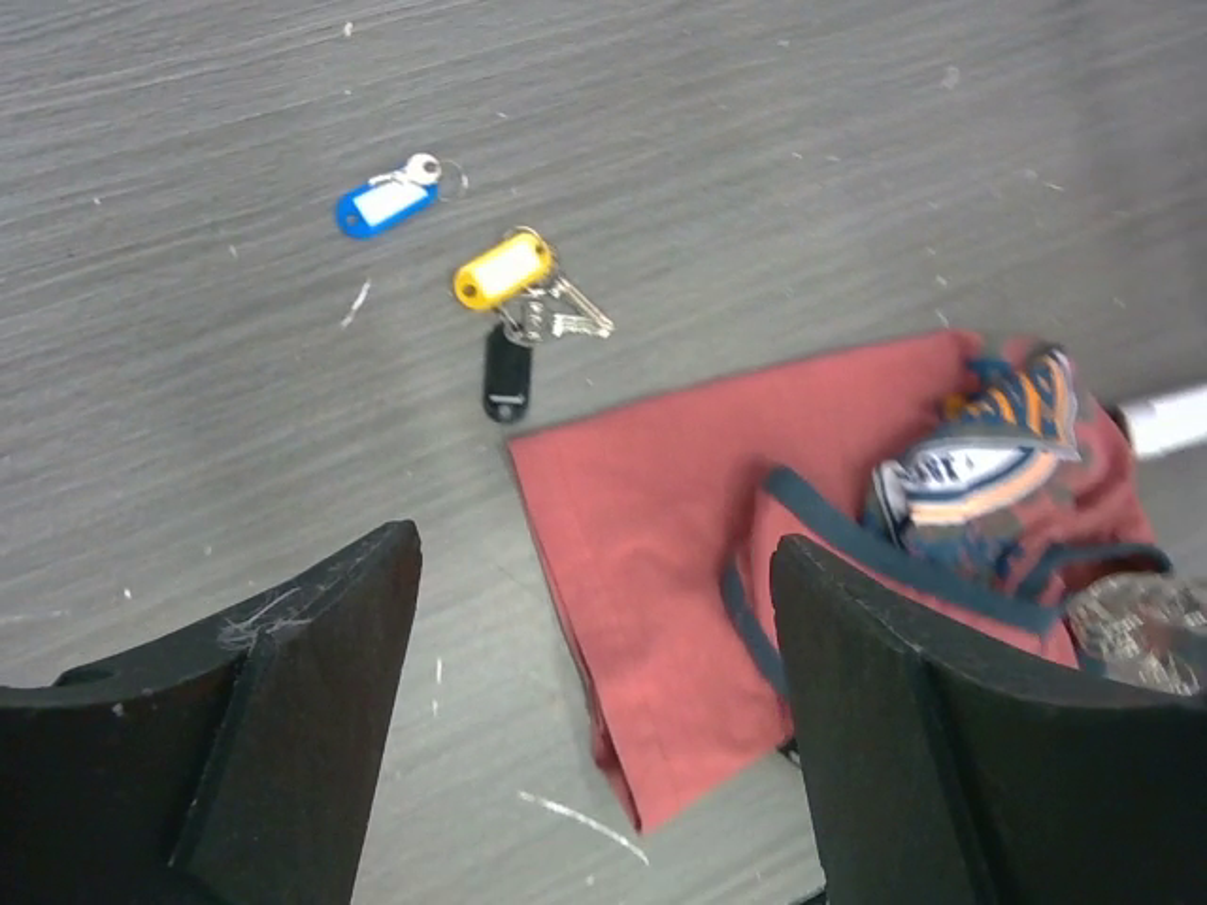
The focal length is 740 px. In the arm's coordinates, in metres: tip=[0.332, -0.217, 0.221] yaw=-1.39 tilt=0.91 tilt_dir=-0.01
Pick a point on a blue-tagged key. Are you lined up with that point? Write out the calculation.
Blue-tagged key: at (396, 197)
Going straight down, the gripper lands at: (494, 491)
Offset right in the picture ~ -0.047 m
Offset up in the picture ~ 0.134 m
Picture right, in the arm's axes = (cos(yaw), sin(yaw)) = (cos(-1.39), sin(-1.39)) = (0.180, -0.984)
Picture up, in the arm's axes = (-sin(yaw), cos(yaw)) = (0.984, 0.180)
Move = offset right * picture right + offset up * picture up = -0.047 * (0.180, -0.984) + 0.134 * (0.984, 0.180) = (0.123, 0.070) m
Target = tip + move = (0.332, -0.217) + (0.123, 0.070) = (0.455, -0.147) m
Length of the move = sqrt(0.123**2 + 0.070**2) = 0.142 m
Lined up (within 0.02 m)? 0.142 >= 0.02, so no
